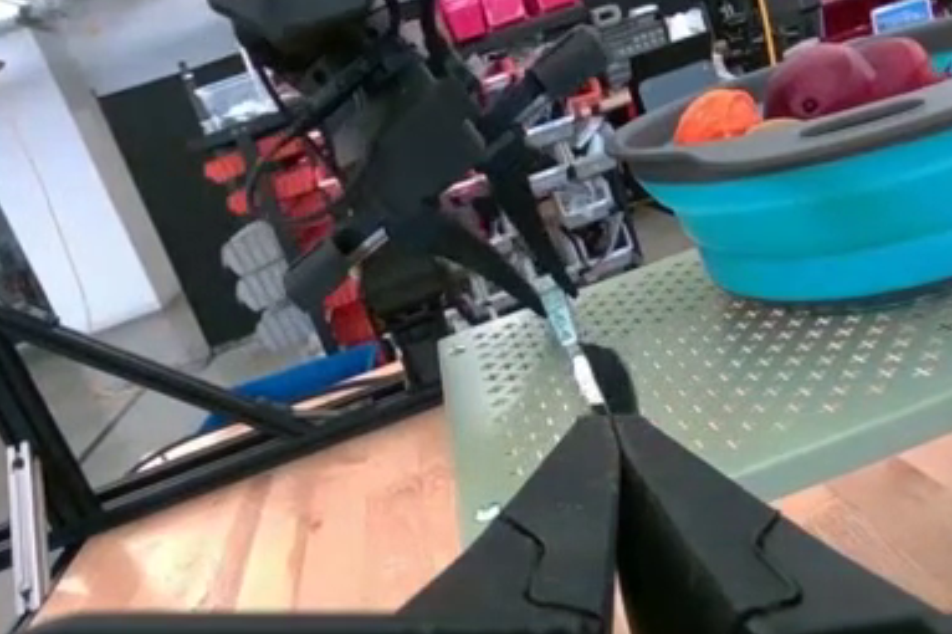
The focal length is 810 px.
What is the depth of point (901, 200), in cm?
25.8
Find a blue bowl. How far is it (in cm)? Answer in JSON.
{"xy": [858, 205], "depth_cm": 26.1}
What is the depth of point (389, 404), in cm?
77.6
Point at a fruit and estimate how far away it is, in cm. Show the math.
Position in the image: (826, 80)
Endpoints: (769, 80), (873, 80)
Apparent size = 873 − 769 = 104 px
Real size ≈ 4.0 cm
Depth = focal length × real size / apparent size = 810 × 4.0 / 104 = 31.2 cm
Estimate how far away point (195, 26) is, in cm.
471.8
